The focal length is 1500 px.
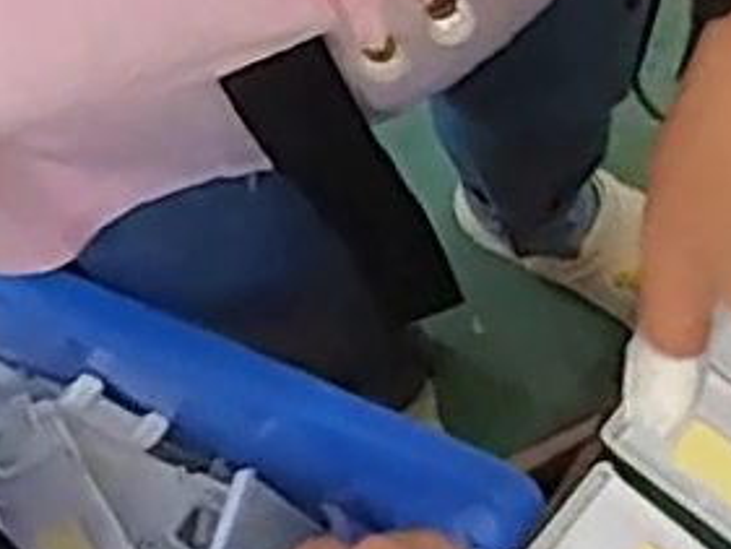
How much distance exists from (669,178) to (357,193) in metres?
0.109

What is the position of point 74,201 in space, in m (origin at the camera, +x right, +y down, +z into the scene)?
(-0.085, -0.022, 0.472)

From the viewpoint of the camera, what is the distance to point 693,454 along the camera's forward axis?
452mm

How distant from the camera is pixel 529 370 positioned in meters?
1.210

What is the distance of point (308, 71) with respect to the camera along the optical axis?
16.49 inches

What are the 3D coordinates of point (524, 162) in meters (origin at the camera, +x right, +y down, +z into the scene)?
(0.101, -0.071, 0.950)

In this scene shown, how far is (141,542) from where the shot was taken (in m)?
0.611

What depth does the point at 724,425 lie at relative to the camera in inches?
18.00

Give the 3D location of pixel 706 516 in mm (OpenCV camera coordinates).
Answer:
(103, 74, 448)

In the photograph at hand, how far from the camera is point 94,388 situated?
2.023 ft

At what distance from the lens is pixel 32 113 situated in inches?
11.03

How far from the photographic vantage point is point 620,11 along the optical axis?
0.678m

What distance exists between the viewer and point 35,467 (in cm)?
62.0
